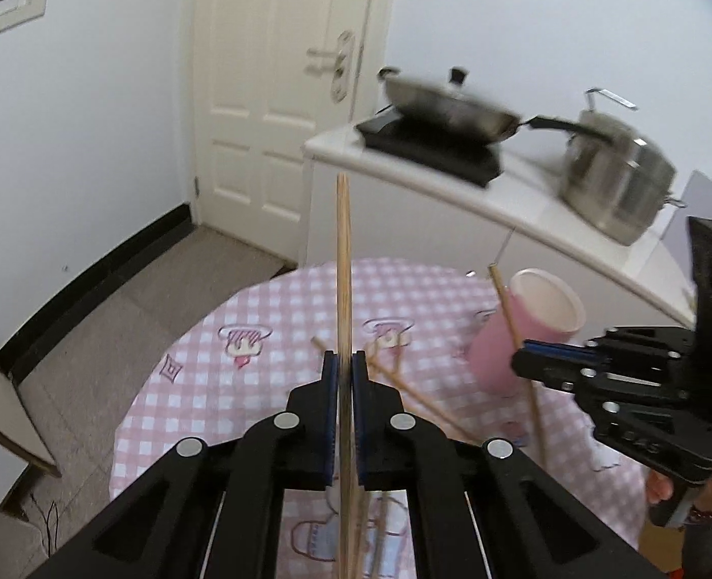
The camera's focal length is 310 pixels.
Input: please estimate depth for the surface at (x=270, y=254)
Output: 1473 mm.
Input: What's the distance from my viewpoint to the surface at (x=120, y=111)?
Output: 870 mm.
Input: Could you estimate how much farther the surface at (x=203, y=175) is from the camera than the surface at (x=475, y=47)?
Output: 714 mm.
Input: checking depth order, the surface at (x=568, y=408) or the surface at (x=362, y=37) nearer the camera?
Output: The surface at (x=568, y=408).
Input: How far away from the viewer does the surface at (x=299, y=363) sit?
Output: 285 mm.
